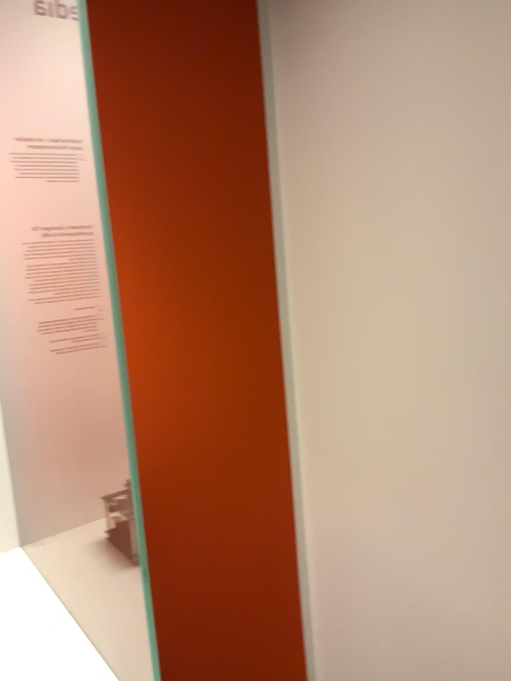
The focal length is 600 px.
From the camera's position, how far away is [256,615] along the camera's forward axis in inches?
58.9

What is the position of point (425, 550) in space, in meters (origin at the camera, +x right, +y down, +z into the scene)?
(0.35, 0.43, 1.22)

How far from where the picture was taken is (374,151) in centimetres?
117

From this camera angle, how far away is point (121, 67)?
1167mm

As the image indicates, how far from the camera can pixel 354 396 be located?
132 centimetres

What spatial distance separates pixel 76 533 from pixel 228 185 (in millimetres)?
812

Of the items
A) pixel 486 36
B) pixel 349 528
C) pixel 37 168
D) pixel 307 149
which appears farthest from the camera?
pixel 349 528

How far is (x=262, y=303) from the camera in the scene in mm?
1438

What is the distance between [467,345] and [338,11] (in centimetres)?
71

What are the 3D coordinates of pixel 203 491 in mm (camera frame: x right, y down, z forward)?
(-120, 347, 1372)

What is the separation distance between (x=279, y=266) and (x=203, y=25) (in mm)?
556

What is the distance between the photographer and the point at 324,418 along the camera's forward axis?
142cm

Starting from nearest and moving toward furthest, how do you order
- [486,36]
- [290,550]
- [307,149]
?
1. [486,36]
2. [307,149]
3. [290,550]

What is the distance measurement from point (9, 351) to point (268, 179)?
2.35 feet

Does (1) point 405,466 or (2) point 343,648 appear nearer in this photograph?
(1) point 405,466

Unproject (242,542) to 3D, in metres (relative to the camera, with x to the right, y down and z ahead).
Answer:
(-0.03, 0.49, 1.45)

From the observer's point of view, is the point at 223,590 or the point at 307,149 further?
the point at 223,590

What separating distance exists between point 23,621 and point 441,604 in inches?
31.5

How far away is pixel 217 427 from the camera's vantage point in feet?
4.53

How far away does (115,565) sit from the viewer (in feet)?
3.44

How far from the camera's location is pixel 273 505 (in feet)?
4.92

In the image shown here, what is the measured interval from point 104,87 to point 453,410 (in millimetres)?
916

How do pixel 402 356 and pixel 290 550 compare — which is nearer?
pixel 402 356
